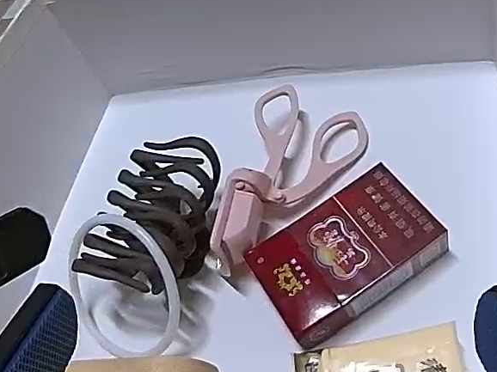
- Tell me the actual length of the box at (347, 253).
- 3.4 inches
